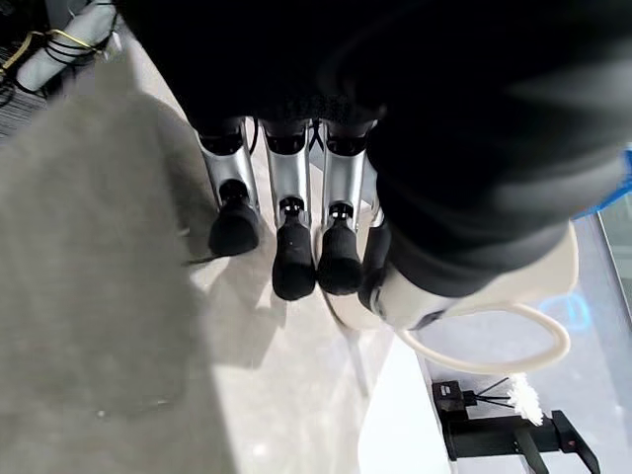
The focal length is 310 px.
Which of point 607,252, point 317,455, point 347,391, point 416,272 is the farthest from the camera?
point 607,252

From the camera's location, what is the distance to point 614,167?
5.1 cm

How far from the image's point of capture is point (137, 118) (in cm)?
13.0

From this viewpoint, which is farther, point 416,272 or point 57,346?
point 57,346

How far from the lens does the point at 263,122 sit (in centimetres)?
11.1

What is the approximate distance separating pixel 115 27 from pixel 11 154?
0.737 meters

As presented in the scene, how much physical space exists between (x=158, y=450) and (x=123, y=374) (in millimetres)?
32

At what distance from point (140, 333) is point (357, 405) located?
15.8 centimetres

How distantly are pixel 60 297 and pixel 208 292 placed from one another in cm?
6.1

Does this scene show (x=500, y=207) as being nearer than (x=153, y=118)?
Yes

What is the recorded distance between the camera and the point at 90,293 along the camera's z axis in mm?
128

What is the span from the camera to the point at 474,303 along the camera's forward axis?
0.198 m

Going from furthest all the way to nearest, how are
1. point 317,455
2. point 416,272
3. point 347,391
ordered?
1. point 347,391
2. point 317,455
3. point 416,272

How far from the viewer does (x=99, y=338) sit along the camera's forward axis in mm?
124

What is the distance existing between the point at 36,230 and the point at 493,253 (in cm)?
17.3

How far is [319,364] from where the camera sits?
18.5cm

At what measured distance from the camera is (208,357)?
4.80 inches

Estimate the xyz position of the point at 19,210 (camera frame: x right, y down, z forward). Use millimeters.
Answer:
(-132, -20, 133)

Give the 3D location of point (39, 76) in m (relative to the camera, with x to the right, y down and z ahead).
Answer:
(-0.625, -0.398, 0.668)

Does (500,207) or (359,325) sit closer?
(500,207)

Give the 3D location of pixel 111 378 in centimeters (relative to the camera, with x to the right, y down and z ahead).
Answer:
(-8.3, 4.8, 12.0)

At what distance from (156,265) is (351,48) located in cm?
11.0

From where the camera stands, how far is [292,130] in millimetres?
116
